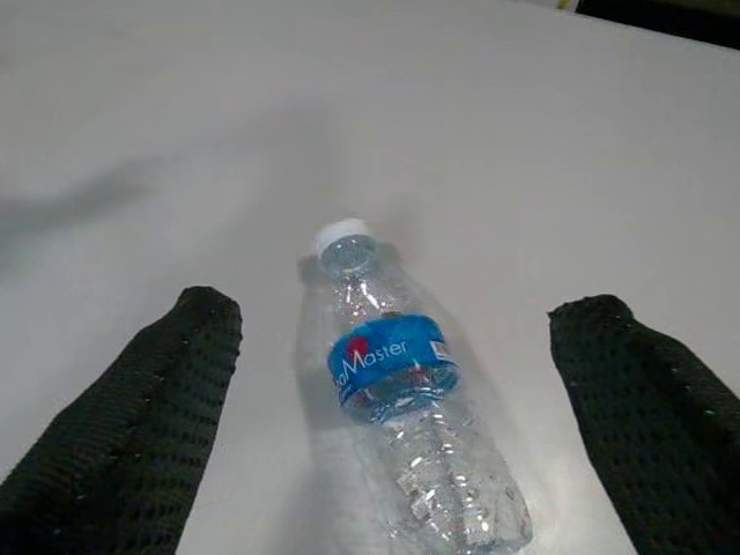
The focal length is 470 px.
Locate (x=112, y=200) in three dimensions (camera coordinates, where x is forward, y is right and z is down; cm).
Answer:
(27.6, -15.3, -4.2)

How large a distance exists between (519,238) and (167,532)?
0.802 ft

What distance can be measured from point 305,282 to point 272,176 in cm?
8.3

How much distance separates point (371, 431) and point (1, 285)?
8.08 inches

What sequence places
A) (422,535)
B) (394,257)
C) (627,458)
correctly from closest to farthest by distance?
(627,458), (422,535), (394,257)

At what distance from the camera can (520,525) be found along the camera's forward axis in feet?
0.620

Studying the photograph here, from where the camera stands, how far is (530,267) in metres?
0.263

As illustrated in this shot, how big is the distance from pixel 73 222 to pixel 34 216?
0.92 inches

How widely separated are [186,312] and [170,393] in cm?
1.9

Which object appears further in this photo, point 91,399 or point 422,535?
point 422,535

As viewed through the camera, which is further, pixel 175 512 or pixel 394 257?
pixel 394 257

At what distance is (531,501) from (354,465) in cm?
7.6

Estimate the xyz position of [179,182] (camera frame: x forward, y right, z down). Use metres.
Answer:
(0.286, -0.117, -0.055)

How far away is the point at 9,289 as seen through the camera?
0.788 ft

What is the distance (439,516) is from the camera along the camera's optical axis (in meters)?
0.183

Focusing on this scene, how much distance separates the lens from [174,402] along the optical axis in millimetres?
69

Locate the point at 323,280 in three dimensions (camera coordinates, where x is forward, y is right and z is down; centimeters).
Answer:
(25.0, -2.5, 0.4)

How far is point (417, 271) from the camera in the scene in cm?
25.8

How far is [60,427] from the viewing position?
0.060 meters

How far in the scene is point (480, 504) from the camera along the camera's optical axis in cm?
18.7

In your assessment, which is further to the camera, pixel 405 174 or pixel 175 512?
pixel 405 174

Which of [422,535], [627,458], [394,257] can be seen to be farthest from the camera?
[394,257]

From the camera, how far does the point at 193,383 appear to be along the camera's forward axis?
76mm
